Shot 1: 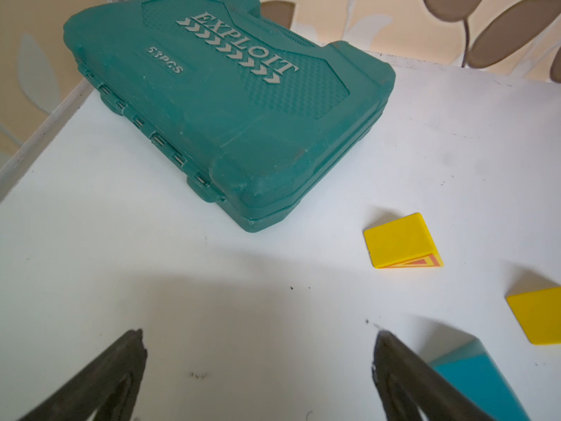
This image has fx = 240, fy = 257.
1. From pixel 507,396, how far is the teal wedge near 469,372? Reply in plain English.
Roughly 1.4 cm in a straight line.
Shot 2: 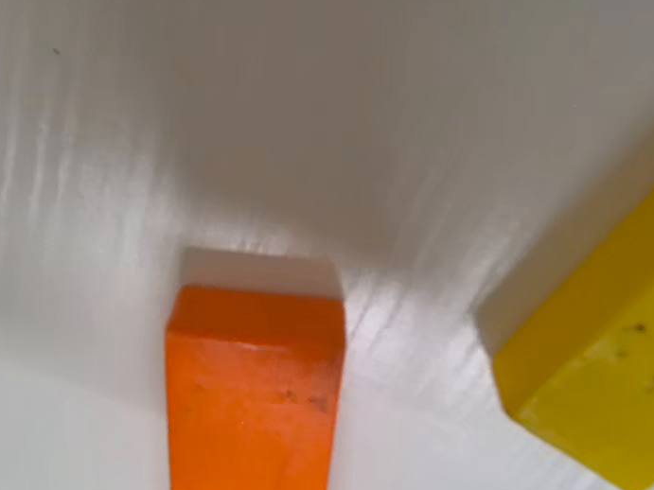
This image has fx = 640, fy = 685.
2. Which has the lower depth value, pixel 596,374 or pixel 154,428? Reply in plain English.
Looks like pixel 596,374.
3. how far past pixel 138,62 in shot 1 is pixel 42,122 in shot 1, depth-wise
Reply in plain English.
By about 5.8 cm.
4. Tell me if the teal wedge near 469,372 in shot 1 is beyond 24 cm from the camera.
Nope
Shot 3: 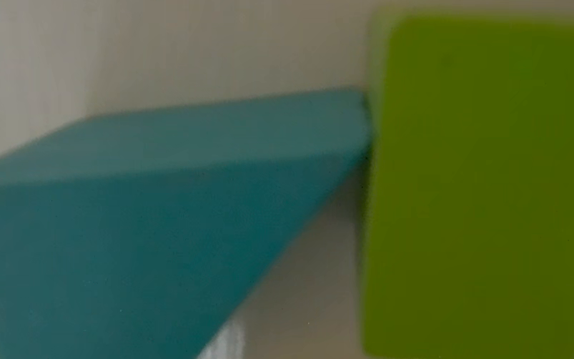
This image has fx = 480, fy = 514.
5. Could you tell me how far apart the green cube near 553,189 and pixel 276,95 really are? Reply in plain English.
~4.1 cm
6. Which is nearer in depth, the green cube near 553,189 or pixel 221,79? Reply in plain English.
The green cube near 553,189 is in front.
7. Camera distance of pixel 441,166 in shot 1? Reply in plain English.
Maybe 24.2 cm.
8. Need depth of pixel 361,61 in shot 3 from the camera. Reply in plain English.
The camera is 6.6 cm from pixel 361,61 in shot 3.
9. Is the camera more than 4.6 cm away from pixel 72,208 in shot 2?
Yep
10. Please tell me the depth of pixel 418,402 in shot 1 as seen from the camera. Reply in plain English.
7.3 cm or so.
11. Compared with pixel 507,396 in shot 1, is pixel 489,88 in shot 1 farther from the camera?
Yep
